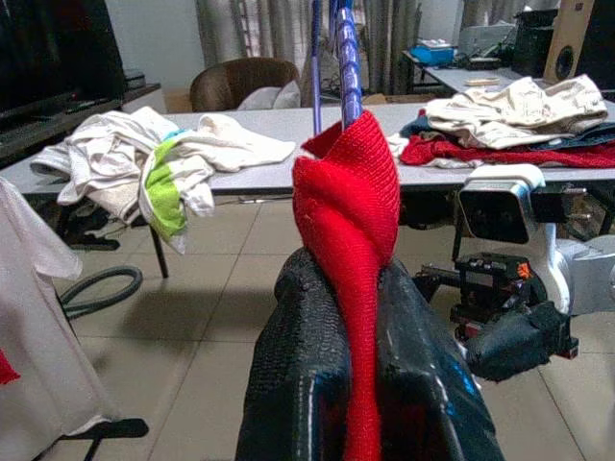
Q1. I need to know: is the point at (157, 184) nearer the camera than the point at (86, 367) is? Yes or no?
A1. Yes.

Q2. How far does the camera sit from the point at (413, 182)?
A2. The point at (413, 182) sits about 78.6 cm away.

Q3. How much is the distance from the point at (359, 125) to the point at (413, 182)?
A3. About 73.9 cm, straight-line.

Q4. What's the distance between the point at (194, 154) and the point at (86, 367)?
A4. Roughly 65.5 cm.

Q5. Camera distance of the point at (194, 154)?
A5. I'd estimate 85.3 cm.

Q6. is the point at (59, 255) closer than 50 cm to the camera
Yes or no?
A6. No.

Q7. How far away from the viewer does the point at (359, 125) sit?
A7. About 7.7 cm.

